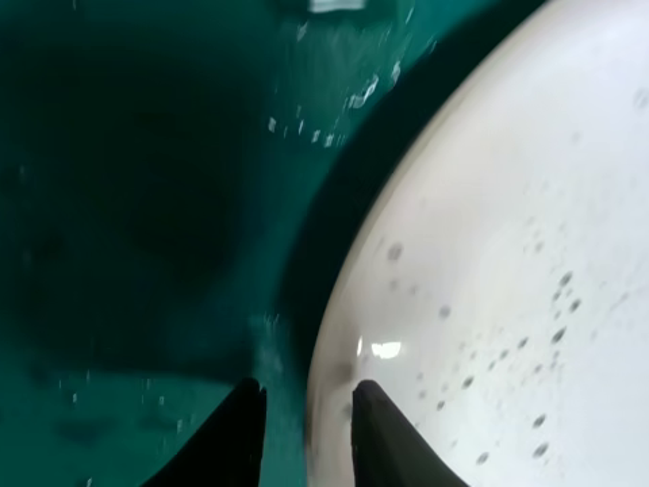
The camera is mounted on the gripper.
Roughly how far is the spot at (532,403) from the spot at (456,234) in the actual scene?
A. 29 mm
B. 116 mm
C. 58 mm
C.
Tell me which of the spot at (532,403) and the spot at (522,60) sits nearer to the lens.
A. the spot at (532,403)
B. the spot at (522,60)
B.
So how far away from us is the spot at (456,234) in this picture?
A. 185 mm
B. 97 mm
B.
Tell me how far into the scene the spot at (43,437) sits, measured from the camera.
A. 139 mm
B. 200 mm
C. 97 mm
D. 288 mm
C.
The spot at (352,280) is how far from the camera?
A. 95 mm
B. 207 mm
A.
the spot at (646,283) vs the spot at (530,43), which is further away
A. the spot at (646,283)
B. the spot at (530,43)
A.
